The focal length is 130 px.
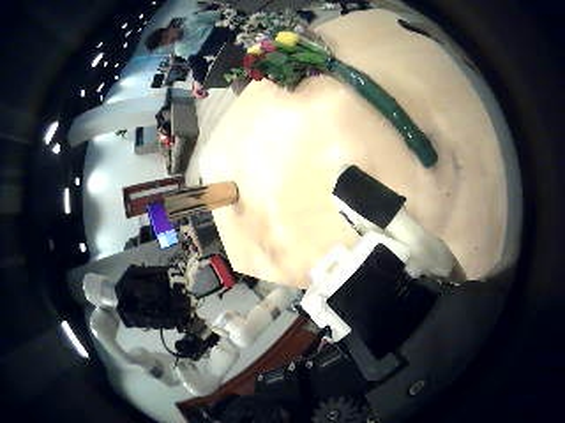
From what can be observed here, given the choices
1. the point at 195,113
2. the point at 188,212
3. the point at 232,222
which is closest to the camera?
the point at 188,212

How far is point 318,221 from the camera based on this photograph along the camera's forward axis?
337mm

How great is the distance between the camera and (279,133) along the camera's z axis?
0.35m

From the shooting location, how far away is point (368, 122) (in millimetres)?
207

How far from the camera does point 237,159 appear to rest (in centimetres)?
49.8

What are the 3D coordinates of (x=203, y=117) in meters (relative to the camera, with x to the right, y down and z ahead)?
(-1.425, -1.744, 2.026)

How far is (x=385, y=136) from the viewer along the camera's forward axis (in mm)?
193

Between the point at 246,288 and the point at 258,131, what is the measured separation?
248.2cm

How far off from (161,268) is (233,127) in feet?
1.74

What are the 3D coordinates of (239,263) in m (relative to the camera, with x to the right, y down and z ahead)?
(-0.221, 0.309, 0.702)

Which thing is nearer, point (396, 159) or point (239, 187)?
point (396, 159)

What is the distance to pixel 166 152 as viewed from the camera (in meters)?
2.77

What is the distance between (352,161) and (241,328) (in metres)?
0.58

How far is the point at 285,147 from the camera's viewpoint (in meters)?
0.35

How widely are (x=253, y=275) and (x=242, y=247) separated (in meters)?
0.16

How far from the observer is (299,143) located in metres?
0.32

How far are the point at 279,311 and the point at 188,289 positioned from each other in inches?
14.49

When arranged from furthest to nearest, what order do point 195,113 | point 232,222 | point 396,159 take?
point 195,113 > point 232,222 > point 396,159

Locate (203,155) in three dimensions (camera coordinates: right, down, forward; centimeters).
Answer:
(-44.7, -31.5, 70.7)

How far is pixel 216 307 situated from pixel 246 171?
7.284 feet

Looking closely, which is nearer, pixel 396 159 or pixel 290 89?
pixel 396 159

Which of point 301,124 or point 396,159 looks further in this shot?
point 301,124

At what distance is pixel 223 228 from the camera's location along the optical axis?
0.72 metres
